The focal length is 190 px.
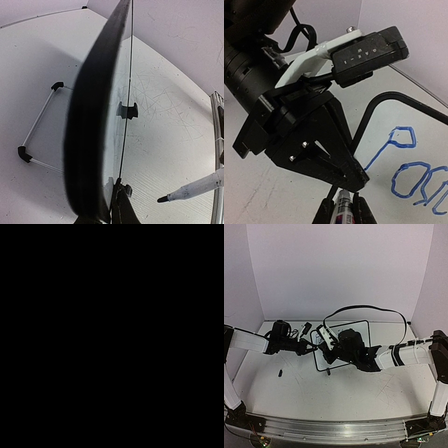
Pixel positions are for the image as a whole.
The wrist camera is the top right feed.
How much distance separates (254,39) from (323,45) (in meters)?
0.074

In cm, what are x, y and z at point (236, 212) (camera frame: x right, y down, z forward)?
(-15.5, 15.6, 24.1)

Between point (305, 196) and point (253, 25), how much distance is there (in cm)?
25.0

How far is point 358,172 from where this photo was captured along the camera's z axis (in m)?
0.160

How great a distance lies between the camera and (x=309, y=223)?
249 millimetres

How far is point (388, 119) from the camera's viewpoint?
0.146 metres

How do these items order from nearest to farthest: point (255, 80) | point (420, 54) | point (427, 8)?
1. point (255, 80)
2. point (427, 8)
3. point (420, 54)

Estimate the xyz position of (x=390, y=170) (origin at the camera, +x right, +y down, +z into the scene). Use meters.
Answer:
(0.046, 0.050, 0.153)

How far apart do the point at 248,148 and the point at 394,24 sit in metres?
0.592

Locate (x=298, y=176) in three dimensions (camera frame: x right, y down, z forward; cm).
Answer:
(-6.4, 10.9, 30.4)

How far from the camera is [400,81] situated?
0.535 meters

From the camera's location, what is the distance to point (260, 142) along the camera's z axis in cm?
13.3

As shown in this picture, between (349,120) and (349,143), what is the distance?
241 millimetres

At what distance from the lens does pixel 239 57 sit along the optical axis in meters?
0.150

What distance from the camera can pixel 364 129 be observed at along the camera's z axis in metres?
0.157

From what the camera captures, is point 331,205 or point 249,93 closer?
point 331,205

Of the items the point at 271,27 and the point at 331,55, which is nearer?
the point at 331,55

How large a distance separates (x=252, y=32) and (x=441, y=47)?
1.618 feet

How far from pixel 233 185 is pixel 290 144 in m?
0.203

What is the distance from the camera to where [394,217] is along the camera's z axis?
160 mm

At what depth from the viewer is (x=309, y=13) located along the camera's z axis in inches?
21.78

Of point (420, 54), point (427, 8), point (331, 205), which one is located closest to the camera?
point (331, 205)

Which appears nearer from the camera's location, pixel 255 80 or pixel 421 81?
pixel 255 80
